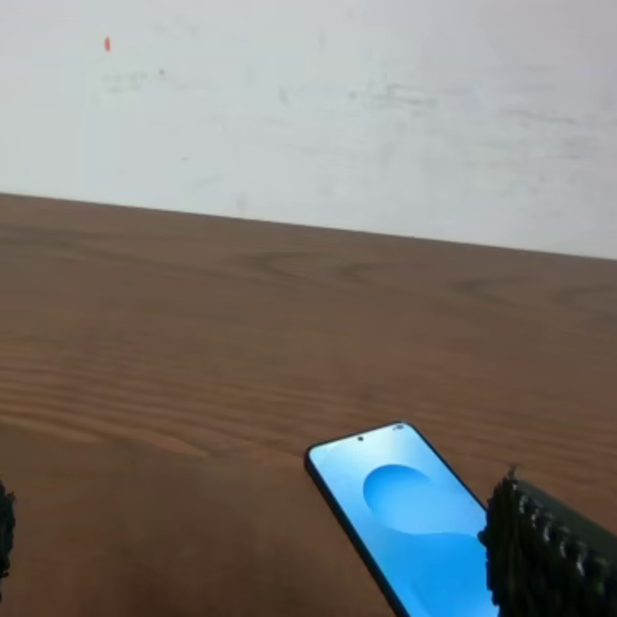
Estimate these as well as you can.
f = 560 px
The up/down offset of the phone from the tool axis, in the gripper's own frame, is 148 millimetres down.
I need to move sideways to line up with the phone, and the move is 80 millimetres to the right.
